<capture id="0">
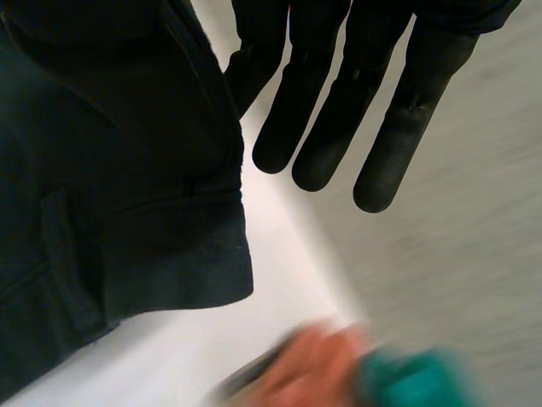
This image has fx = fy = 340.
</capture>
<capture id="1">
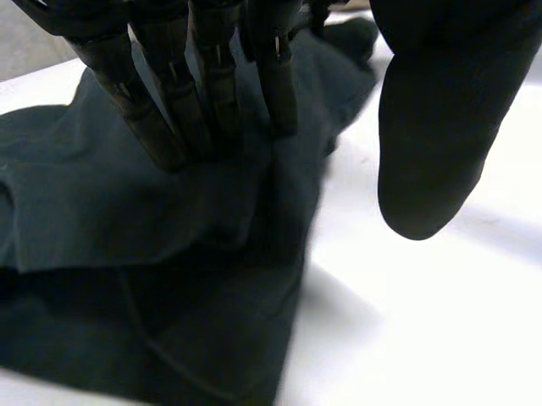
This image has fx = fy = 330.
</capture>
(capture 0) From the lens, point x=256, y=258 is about 51.4cm away.
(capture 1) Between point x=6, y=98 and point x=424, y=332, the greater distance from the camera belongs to point x=6, y=98.
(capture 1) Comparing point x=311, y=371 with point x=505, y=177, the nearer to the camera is point x=311, y=371.
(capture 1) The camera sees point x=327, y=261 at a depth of 25.7cm.
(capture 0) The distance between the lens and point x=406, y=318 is 62.4cm.
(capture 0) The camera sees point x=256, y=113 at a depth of 68.5cm.
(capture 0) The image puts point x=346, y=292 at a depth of 66.6cm.
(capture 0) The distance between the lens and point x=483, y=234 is 54.5cm.
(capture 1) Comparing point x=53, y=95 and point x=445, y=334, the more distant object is point x=53, y=95.
